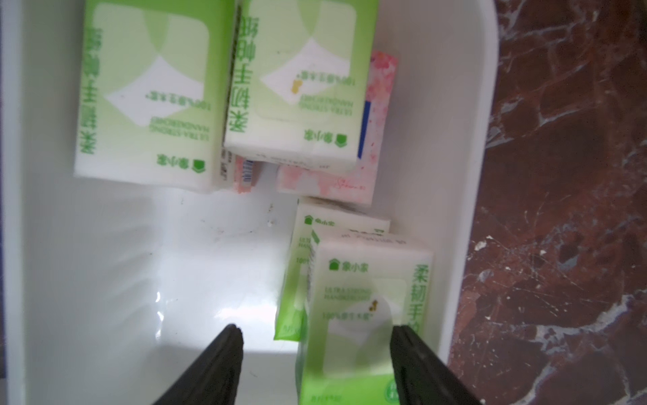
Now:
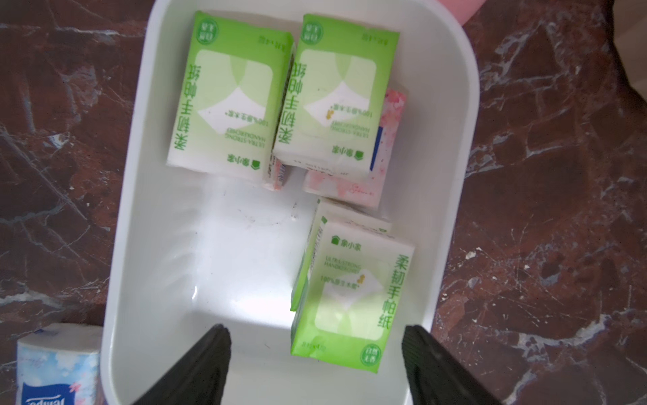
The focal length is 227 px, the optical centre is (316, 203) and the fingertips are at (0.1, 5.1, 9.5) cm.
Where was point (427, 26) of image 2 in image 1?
out of view
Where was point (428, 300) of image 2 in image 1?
[447, 307]
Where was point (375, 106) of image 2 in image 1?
[358, 70]
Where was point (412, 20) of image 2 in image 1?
out of view
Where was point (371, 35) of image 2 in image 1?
out of view
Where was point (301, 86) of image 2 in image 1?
[253, 50]
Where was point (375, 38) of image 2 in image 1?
out of view
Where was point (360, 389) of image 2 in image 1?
out of view
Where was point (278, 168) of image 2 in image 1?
[241, 166]
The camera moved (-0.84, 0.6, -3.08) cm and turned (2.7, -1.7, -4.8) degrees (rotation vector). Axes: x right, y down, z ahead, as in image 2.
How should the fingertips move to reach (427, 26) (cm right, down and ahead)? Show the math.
Same point in image 1: out of view, so can't triangulate
Depth by eye ≈ 11.8 cm
Right of the camera ≈ 5.8 cm
Down from the camera ≈ -8.6 cm
From the fingertips = (right, down, depth) - fingertips = (5.8, -8.6, 11.8) - (0.1, 5.1, 9.5) = (5.7, -13.7, 2.3) cm
Between the fingers? no
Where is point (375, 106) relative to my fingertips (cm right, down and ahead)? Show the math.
Same point in image 1: (358, 70)
Lens distortion: small
With the camera's turn undone = (358, 70) rotated by (-2.7, 1.7, 4.8) degrees = (374, 87)
Parallax in y = 87 - 106 = -19 px
Pixels from centre = 87 - 203 = -116 px
Depth = (focal length × move down - pixels from centre × move ahead) / parallax = (227 × 0.6 - (-116) × (-3.08)) / (-19) = (136.2 - 357.28) / (-19) = -221.08 / (-19) = 11.6 cm
Right of the camera ≈ 3.0 cm
Down from the camera ≈ -4.7 cm
From the fingertips = (right, down, depth) - fingertips = (3.0, -4.7, 11.6) - (0.1, 5.1, 9.5) = (2.9, -9.8, 2.1) cm
Between the fingers? no
